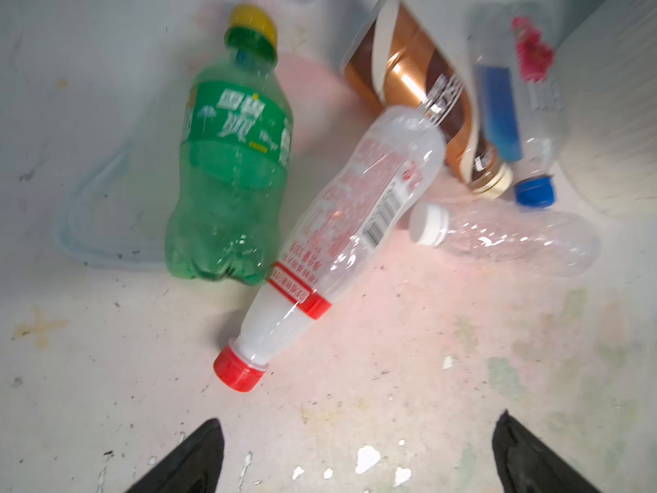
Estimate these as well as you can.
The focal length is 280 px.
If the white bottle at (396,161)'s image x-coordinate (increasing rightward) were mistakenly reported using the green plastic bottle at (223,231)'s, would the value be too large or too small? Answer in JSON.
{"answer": "too small"}

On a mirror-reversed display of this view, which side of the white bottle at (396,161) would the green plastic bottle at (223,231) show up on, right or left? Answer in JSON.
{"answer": "right"}

